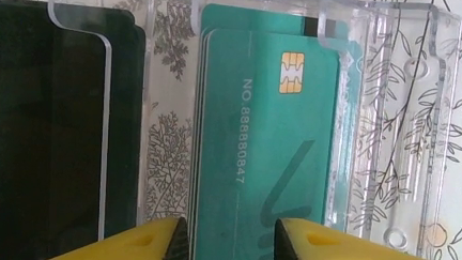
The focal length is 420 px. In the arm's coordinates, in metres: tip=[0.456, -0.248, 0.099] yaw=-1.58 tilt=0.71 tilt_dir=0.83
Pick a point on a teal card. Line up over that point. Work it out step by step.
Teal card: pixel (267, 108)
Spot straight below the gripper: (267, 215)
Error right in the image ≈ 0.001 m
Error up in the image ≈ 0.028 m
Image right, in the arm's axes = (cos(yaw), sin(yaw)) = (cos(-1.58), sin(-1.58)) = (-0.009, -1.000)
Image up, in the arm's axes = (-sin(yaw), cos(yaw)) = (1.000, -0.009)
Move = error right × image right + error up × image up = 0.001 × (-0.009, -1.000) + 0.028 × (1.000, -0.009) = (0.028, -0.001) m
Goal = tip + move = (0.456, -0.248) + (0.028, -0.001) = (0.484, -0.249) m
Distance to move = √(0.028² + (-0.001)²) = 0.028 m
Lined up to begin with (within 0.02 m)? 0.028 ≥ 0.02, so no
